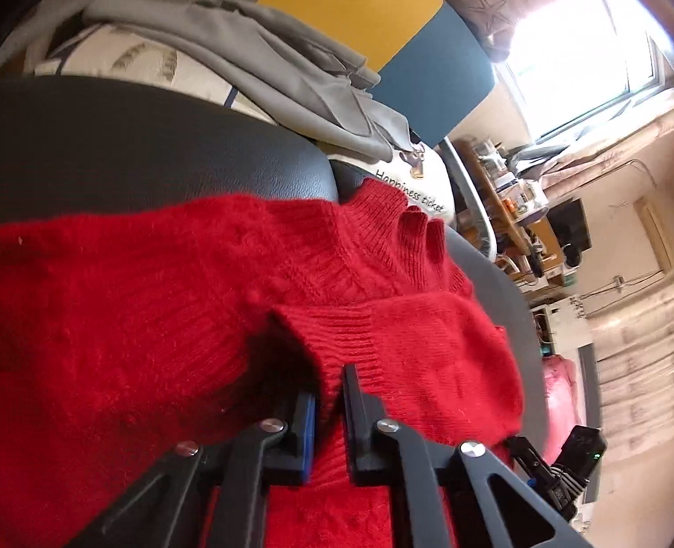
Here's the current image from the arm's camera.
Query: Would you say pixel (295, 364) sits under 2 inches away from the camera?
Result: no
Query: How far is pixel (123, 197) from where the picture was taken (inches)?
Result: 4.7 inches
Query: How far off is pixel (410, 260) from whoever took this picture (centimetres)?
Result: 23.7 centimetres
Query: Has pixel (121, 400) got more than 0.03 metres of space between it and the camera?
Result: yes
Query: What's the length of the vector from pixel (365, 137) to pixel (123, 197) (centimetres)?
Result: 49.3 centimetres
